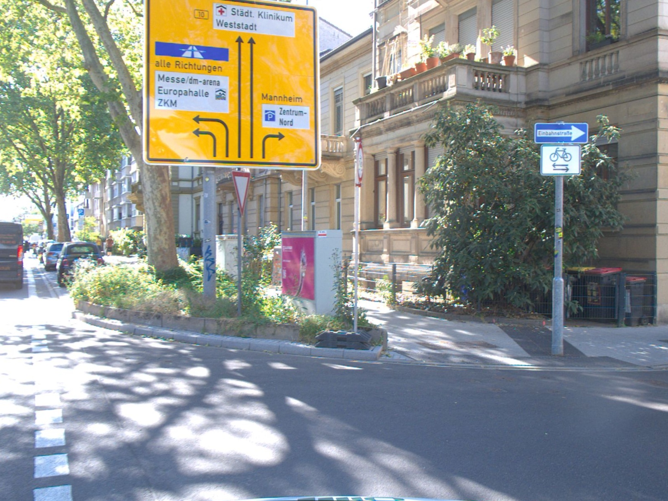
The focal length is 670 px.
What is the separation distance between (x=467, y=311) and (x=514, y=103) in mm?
5635

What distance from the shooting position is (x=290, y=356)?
976cm

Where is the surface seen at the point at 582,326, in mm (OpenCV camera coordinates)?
(4803, 1397, 13171)

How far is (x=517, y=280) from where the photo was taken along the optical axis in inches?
534

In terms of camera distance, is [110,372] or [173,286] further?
[173,286]

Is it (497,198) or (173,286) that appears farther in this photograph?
(497,198)

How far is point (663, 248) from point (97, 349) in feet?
36.1

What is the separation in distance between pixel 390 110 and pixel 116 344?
36.1ft

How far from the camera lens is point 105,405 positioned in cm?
625

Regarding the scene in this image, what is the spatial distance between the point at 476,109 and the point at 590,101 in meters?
3.78

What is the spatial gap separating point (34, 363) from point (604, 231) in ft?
32.7

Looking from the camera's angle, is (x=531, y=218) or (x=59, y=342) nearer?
(x=59, y=342)

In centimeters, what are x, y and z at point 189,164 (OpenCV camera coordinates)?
(-271, -154, 1255)

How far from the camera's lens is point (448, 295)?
626 inches

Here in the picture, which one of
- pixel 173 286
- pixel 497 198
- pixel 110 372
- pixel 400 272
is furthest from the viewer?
pixel 400 272

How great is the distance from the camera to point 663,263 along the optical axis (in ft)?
45.3

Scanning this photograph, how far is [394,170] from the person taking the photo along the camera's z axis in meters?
18.9

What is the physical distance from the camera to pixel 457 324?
1294 cm

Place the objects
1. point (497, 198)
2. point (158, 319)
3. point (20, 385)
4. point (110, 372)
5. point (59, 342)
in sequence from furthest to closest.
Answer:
point (497, 198), point (158, 319), point (59, 342), point (110, 372), point (20, 385)

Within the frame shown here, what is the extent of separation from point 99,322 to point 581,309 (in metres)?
9.29

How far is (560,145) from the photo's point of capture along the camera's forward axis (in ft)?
34.2

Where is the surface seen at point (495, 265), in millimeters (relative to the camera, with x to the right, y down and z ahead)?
(3066, 267, 12871)

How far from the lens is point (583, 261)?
512 inches
